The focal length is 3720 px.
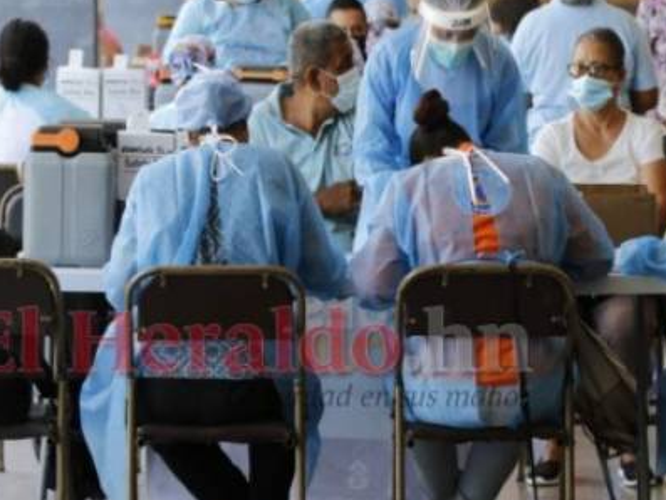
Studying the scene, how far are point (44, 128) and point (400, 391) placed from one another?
47.8 inches

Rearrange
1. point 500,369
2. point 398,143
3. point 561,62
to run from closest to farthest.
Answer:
point 500,369 < point 398,143 < point 561,62

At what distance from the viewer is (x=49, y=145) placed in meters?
8.10

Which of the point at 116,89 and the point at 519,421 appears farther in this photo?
the point at 116,89

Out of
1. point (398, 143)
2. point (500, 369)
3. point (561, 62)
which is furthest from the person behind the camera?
point (561, 62)

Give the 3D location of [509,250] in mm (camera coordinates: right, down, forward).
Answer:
(358, 2, 7549)

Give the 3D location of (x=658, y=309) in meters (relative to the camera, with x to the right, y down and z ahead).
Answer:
(0.79, 0.14, 8.99)

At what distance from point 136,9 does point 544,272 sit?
15.5 metres

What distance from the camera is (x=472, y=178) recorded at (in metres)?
7.59

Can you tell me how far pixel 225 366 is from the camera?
24.4 ft

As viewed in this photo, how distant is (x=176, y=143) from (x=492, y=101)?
1762mm

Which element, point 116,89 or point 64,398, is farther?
point 116,89

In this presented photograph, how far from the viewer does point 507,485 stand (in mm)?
9648

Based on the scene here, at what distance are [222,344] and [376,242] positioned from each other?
0.46 m

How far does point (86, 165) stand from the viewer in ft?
26.5

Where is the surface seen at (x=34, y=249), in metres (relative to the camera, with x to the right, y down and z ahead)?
(-0.65, 0.00, 8.08)

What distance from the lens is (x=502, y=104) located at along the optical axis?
31.7ft

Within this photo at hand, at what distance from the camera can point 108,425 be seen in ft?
25.7

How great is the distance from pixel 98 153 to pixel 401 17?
40.4 ft

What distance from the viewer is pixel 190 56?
12.1 metres

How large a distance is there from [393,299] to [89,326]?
3.31ft

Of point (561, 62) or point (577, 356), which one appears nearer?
point (577, 356)

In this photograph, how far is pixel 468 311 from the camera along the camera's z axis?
728cm
